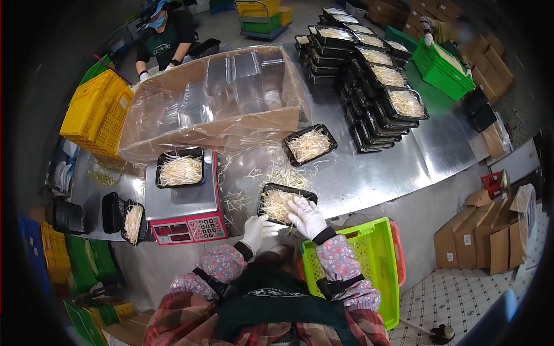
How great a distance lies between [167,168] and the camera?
48.2 centimetres

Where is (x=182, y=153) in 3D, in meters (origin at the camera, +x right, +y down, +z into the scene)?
(-0.329, -0.058, 0.508)

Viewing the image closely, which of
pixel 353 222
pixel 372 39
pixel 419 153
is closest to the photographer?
pixel 372 39

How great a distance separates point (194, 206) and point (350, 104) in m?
0.74

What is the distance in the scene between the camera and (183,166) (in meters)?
0.49

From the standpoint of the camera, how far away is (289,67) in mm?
595

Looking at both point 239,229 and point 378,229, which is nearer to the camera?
point 239,229

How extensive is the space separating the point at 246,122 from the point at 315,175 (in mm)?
319

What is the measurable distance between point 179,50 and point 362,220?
4.945 ft

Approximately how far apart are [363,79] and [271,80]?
447mm

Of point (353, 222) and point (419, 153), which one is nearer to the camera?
point (419, 153)

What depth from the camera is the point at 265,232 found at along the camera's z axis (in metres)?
0.53

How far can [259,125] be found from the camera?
1.863 ft

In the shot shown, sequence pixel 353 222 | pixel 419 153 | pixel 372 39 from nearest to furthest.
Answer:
pixel 372 39 → pixel 419 153 → pixel 353 222

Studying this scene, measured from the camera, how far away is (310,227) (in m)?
0.45

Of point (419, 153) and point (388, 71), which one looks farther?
point (419, 153)

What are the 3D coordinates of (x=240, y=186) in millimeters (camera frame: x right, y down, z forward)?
(-159, 57, 644)

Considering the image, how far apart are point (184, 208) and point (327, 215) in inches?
19.51

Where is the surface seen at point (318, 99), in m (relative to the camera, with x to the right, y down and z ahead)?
(0.171, -0.356, 0.821)

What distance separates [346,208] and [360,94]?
444mm

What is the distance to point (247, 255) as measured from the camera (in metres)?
0.44

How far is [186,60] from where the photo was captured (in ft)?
2.45

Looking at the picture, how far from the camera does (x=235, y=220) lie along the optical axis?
0.60 m
